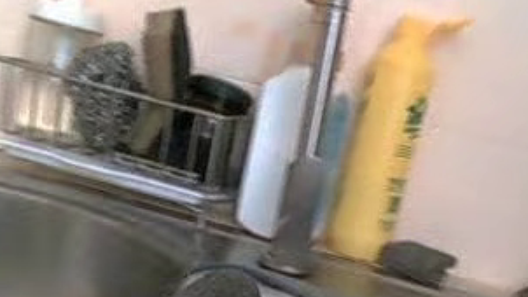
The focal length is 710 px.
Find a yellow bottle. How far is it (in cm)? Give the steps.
Location: (364, 219)
Edges: (345, 254), (429, 20)
Size in pixels = √((429 - 345)² + (254 - 20)²) = 249 px
Real size ≈ 19.4 cm
Distance from the camera = focal length · real size / size in pixels = 710 · 19.4 / 249 = 55.3 cm
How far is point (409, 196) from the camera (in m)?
0.585
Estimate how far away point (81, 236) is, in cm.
51.6
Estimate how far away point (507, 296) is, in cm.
57.0
